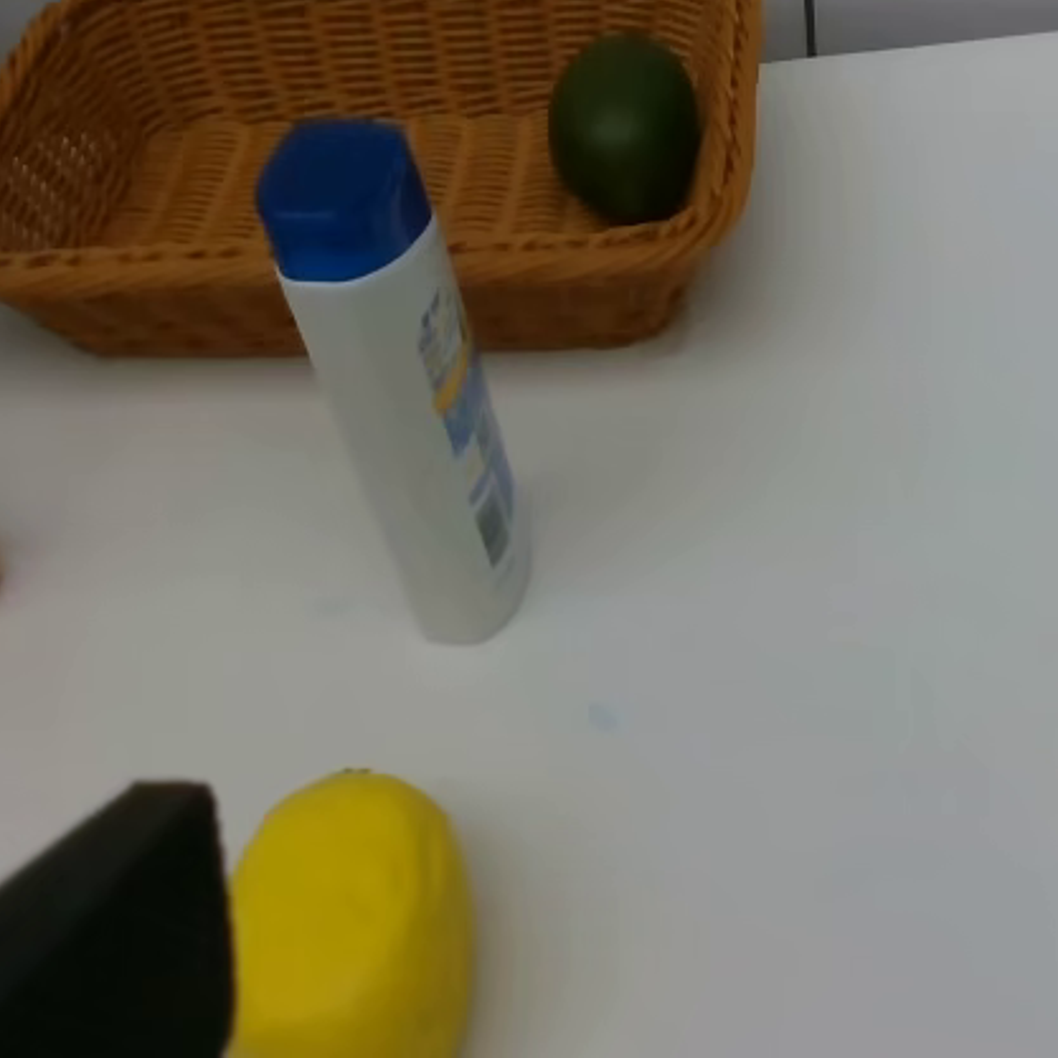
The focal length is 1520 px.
- What depth would a depth sensor at the camera report for the white blue-capped tube, in inches? Tell me briefly.
- Around 15.7 inches.
- i wonder if the white blue-capped tube is wider than 1 inch
(Y/N)
- Y
- Which one is farther, camera-wise: the yellow lemon or the green avocado? Answer in a sentence.
- The green avocado is more distant.
